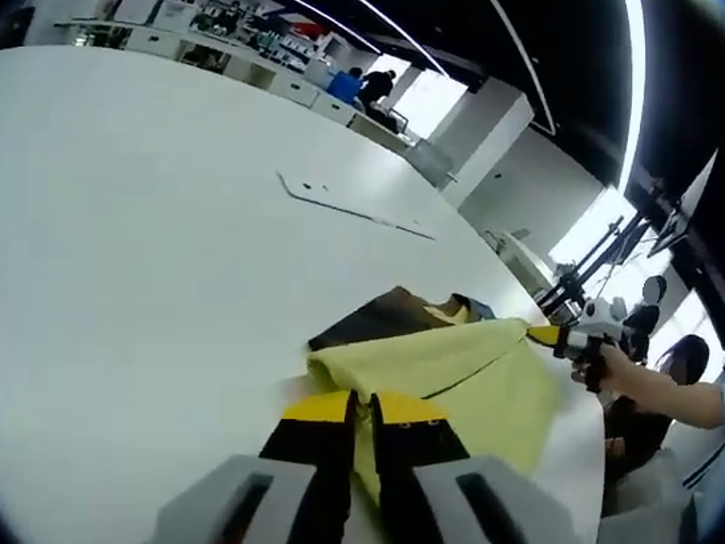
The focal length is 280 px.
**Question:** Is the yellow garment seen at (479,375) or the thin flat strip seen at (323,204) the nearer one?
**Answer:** The yellow garment

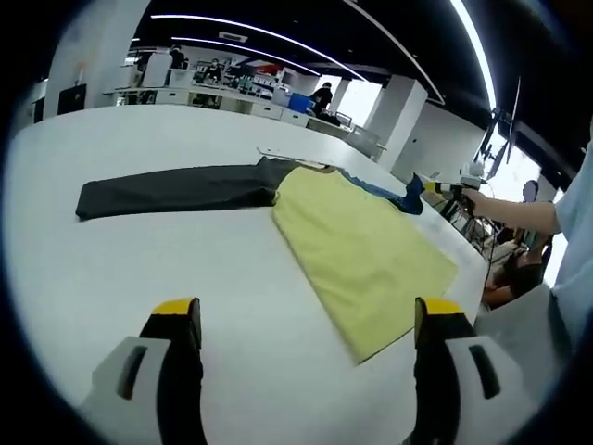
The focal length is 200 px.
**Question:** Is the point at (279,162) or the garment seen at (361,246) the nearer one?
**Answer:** The garment seen at (361,246)

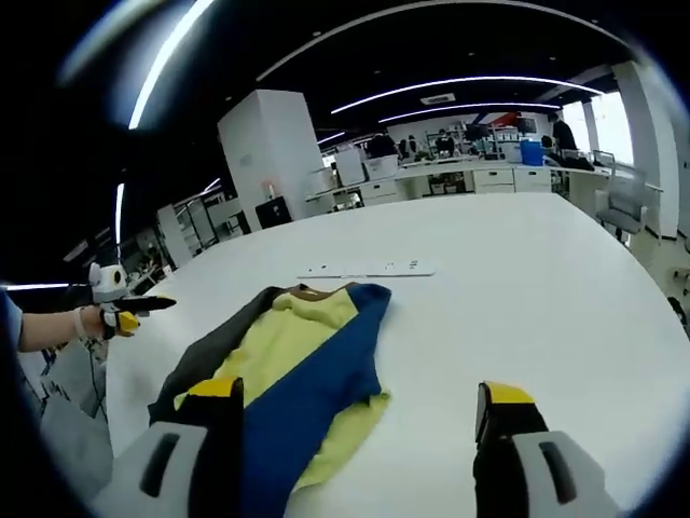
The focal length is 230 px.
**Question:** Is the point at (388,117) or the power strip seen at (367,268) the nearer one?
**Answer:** The power strip seen at (367,268)

